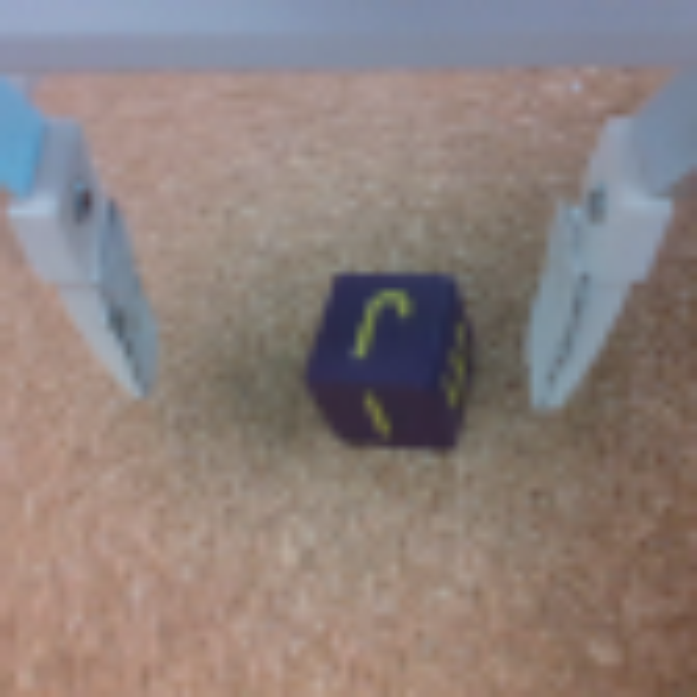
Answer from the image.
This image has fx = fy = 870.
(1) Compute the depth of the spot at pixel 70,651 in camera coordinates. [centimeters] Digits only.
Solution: 23.3
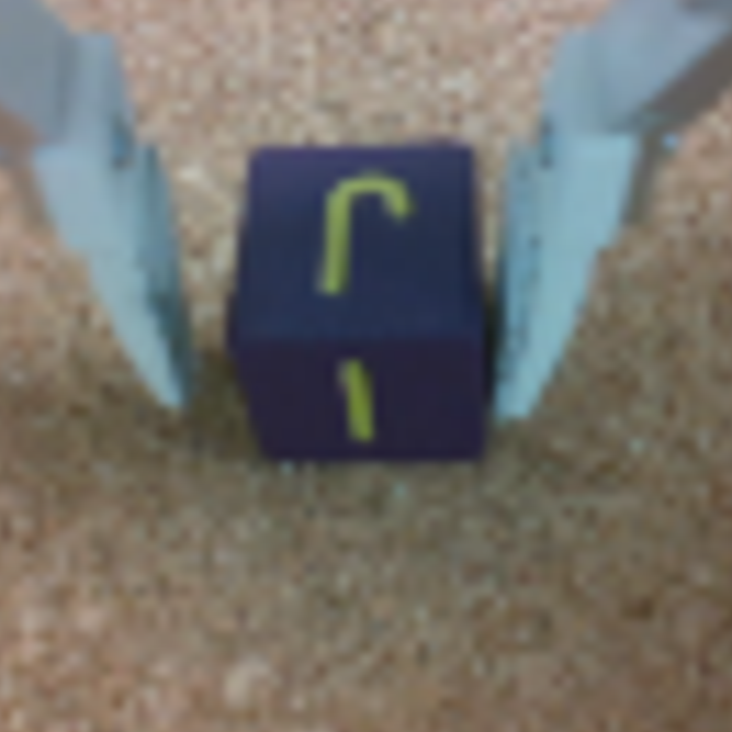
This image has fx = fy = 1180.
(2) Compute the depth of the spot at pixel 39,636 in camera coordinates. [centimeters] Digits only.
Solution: 17.3
